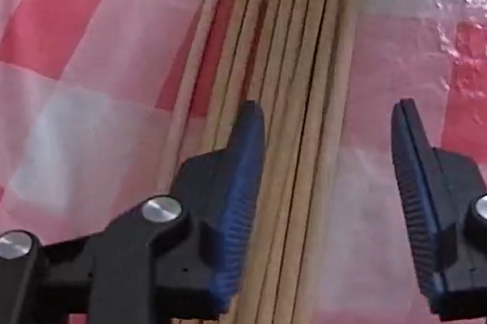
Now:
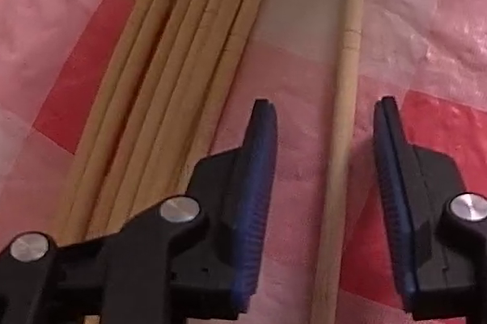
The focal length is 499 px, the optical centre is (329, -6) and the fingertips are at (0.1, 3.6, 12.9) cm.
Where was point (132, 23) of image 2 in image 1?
[236, 14]
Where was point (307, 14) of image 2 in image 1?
out of view
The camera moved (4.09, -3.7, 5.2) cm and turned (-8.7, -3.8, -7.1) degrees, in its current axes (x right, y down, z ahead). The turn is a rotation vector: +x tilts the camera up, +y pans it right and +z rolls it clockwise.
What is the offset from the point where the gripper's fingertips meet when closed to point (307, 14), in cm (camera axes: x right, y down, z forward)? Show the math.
Match in image 1: out of view, so can't triangulate
Estimated depth ≈ 15.0 cm
Right of the camera = (x − centre x) × depth ÷ focal length = (307 − 329) × 15.0 ÷ 499 = -0.7 cm
Down from the camera = (y − centre y) × depth ÷ focal length = (14 − (-6)) × 15.0 ÷ 499 = 0.6 cm
From the fingertips = (right, down, depth) − fingertips = (-0.7, 0.6, 15.0) − (0.1, 3.6, 12.9) = (-0.8, -3.0, 2.1) cm
Is that point where the fingertips would close? no
